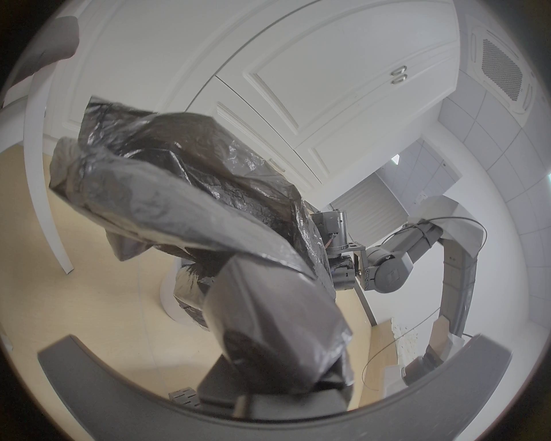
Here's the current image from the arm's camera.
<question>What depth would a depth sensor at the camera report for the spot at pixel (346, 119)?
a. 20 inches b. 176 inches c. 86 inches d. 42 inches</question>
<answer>a.</answer>
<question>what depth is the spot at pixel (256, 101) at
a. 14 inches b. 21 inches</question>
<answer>a.</answer>
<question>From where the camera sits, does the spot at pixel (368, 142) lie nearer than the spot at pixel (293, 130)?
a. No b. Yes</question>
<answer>a.</answer>
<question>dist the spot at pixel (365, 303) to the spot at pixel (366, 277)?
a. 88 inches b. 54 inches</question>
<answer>a.</answer>
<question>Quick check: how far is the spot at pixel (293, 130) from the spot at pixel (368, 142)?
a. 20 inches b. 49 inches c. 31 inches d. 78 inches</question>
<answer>a.</answer>
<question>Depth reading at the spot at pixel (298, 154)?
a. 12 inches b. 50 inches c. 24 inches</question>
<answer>c.</answer>
